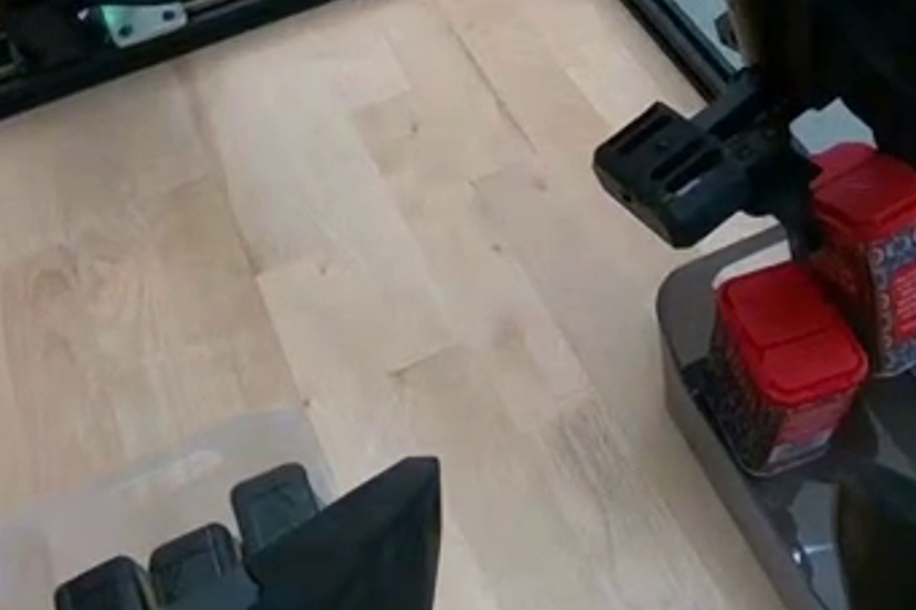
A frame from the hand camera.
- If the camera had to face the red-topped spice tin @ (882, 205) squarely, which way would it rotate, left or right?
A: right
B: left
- A
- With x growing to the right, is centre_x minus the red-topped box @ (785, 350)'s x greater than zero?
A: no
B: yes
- A
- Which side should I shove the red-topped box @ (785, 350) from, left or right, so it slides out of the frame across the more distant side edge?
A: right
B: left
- A
